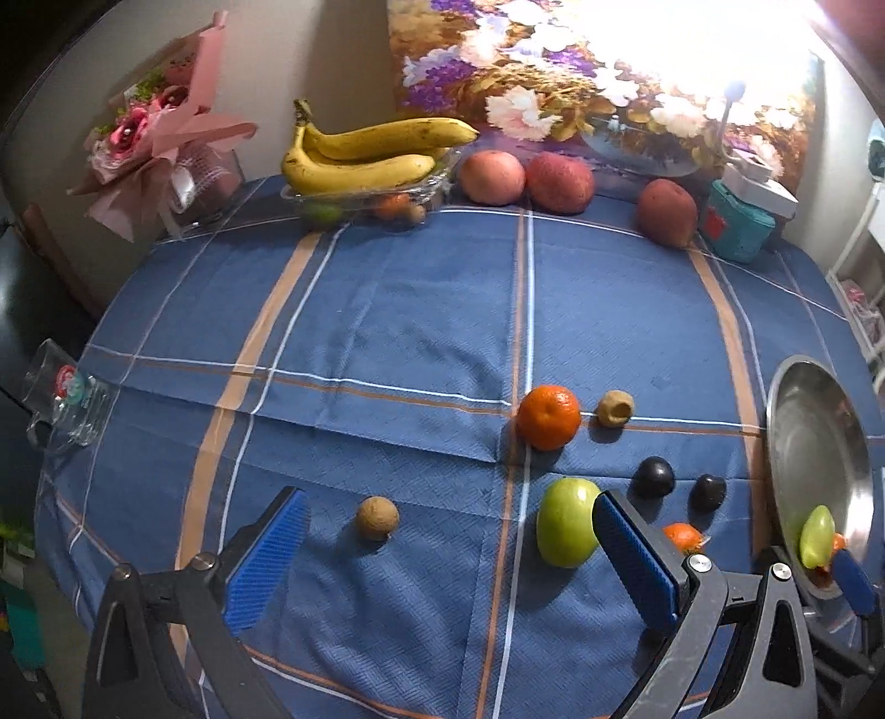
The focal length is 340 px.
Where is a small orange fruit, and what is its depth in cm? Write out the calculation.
Position in the image: (548, 415)
Endpoints: (531, 445), (567, 389)
Apparent size = sqrt((567 - 531)^2 + (445 - 389)^2) = 67 px
True size ≈ 3.9 cm
Depth = focal length * true size / apparent size = 340 * 3.9 / 67 = 19.8 cm
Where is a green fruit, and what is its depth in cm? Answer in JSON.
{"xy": [567, 540], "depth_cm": 15.1}
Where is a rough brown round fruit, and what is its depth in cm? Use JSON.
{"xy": [376, 515], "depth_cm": 17.0}
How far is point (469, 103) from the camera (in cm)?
28.9
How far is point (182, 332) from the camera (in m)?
0.28
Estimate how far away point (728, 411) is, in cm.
20.5
